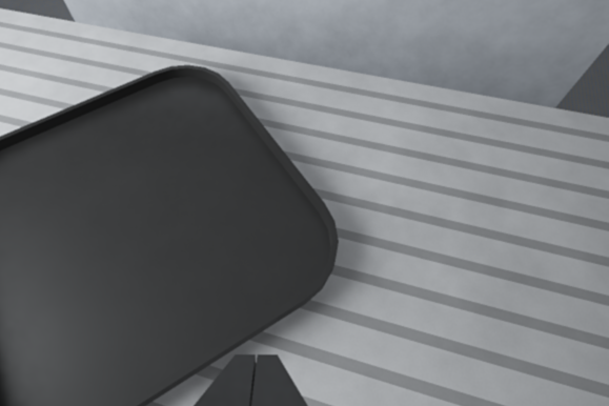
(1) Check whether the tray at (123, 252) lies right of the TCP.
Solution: no
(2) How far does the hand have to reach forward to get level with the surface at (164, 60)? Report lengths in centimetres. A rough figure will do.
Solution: 37
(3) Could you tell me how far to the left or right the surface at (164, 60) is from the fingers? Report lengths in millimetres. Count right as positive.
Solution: -126
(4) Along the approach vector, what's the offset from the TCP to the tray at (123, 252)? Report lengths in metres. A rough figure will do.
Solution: 0.19
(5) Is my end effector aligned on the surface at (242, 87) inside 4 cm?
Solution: no
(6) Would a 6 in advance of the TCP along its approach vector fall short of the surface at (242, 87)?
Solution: yes
